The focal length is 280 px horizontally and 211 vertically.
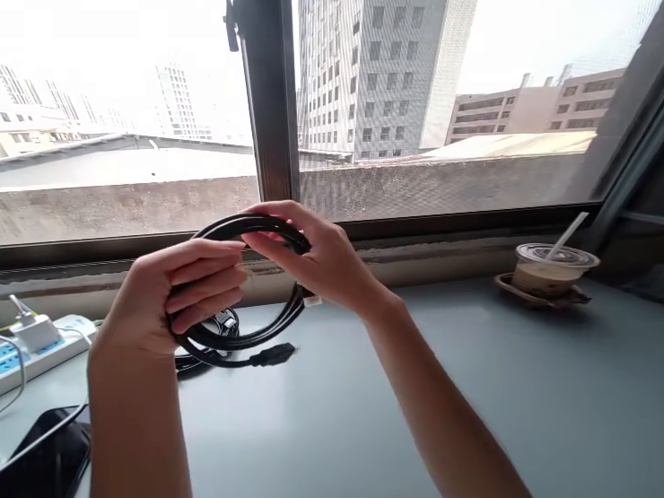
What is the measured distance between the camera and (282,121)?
0.408 metres

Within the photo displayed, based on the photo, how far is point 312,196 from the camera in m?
1.916

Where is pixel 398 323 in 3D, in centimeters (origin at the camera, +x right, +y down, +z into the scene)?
(4.6, 7.0, 21.2)

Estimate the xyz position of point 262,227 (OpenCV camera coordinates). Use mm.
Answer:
(-54, -23, 215)

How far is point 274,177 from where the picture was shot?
0.451 meters

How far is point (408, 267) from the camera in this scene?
621mm

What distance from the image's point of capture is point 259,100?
38.3 cm

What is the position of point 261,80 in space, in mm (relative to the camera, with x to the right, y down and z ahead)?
(-96, -305, 373)

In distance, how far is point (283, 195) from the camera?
47.4 cm

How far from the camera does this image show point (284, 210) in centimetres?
20.9

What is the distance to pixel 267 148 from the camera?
0.423 meters

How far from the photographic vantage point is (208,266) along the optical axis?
15.2 cm
